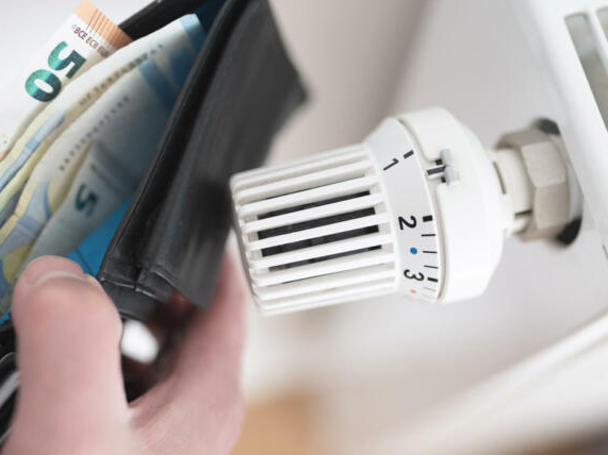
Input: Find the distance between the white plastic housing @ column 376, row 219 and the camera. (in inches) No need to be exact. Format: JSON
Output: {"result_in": 8}
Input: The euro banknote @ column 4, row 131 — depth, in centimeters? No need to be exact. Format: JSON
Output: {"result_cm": 20}
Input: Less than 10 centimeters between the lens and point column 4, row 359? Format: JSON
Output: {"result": false}
